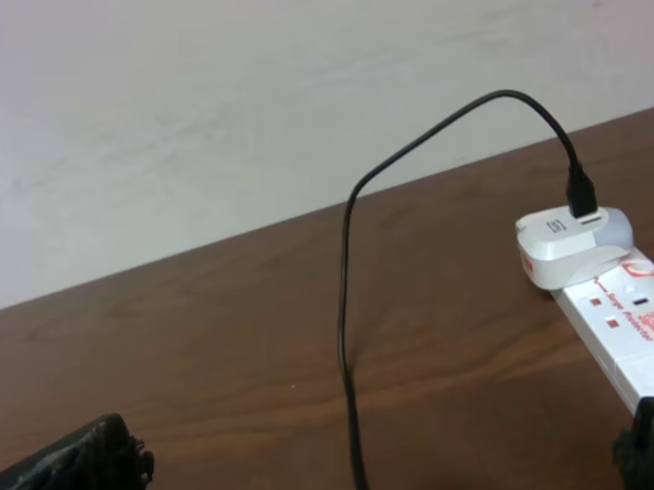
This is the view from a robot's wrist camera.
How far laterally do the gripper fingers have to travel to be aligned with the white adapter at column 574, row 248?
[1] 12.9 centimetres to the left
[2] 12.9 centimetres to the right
2
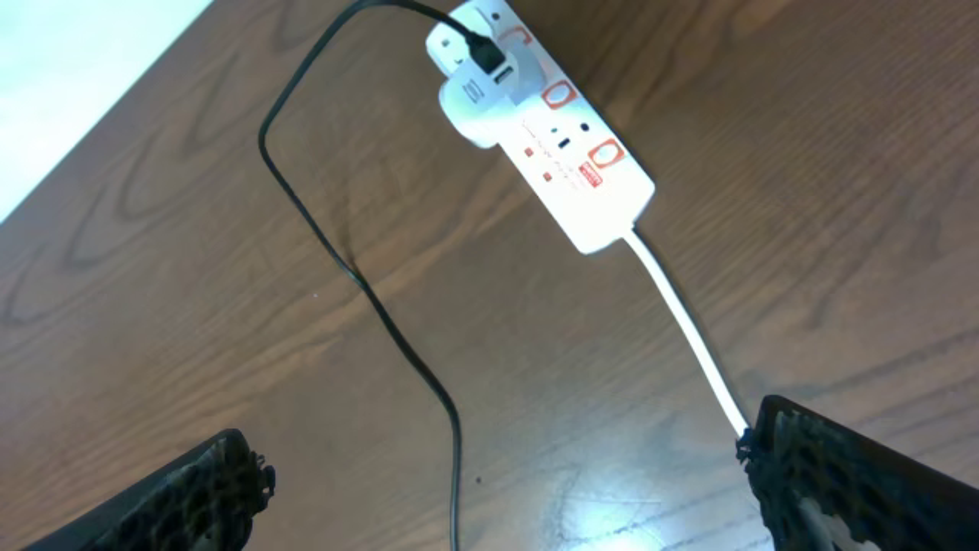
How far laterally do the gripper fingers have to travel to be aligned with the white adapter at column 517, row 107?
2.0 centimetres to the right
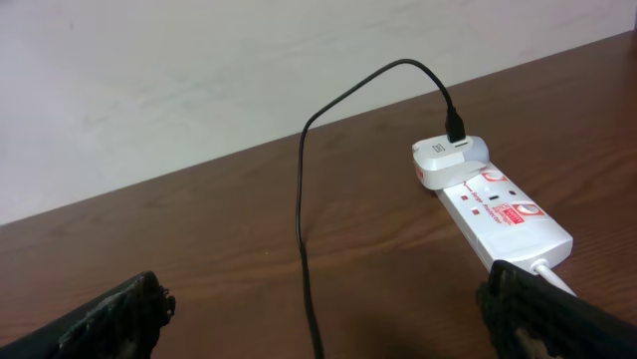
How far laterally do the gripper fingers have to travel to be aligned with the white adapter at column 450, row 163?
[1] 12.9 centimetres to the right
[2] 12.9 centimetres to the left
1
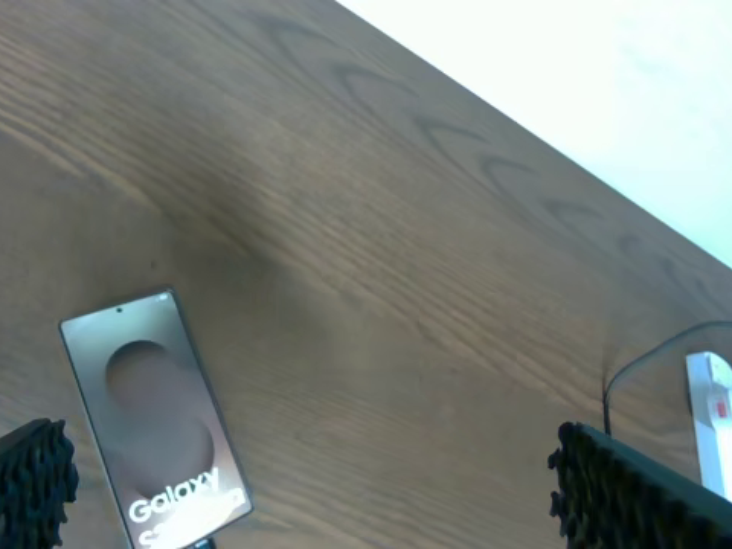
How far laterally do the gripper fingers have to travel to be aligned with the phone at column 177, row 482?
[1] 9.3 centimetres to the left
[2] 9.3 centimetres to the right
1
